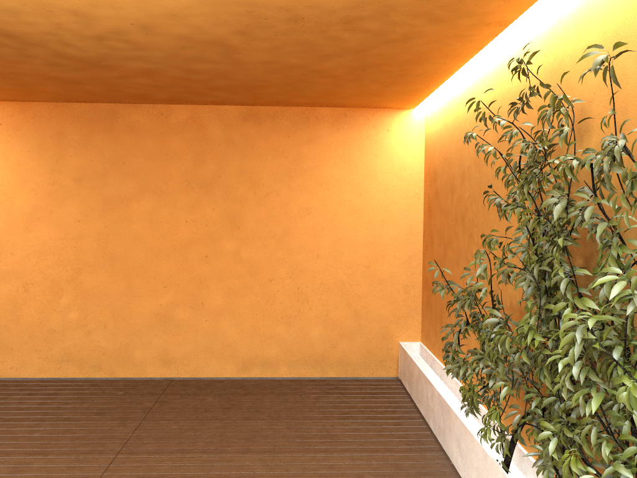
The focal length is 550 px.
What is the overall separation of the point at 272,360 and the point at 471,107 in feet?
11.3

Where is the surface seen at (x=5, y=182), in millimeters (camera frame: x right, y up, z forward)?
(-3376, 608, 5958)

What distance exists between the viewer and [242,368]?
616 cm

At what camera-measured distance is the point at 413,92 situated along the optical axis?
17.3 ft

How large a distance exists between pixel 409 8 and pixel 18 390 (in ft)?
17.0

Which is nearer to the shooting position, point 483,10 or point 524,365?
point 524,365

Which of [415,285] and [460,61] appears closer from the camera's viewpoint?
[460,61]

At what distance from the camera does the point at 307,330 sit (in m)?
6.17

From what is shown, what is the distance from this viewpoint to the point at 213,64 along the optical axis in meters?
4.34

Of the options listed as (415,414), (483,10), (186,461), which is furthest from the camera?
(415,414)

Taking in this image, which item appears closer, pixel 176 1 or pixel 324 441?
pixel 176 1

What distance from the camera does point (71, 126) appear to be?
5957 mm

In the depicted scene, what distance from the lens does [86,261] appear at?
6032 millimetres

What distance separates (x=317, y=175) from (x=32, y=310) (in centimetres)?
345

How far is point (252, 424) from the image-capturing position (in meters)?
4.77

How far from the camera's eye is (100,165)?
5.99m

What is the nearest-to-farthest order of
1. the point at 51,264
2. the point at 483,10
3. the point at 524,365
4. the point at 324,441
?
the point at 524,365 → the point at 483,10 → the point at 324,441 → the point at 51,264

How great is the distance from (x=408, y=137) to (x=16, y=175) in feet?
14.0

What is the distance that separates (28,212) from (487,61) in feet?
16.1

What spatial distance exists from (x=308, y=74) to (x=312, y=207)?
1.79 m

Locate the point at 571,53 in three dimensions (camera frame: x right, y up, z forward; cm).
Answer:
(131, 96, 286)

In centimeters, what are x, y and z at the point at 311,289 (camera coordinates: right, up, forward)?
(-7, -56, 615)

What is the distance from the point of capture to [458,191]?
4825mm
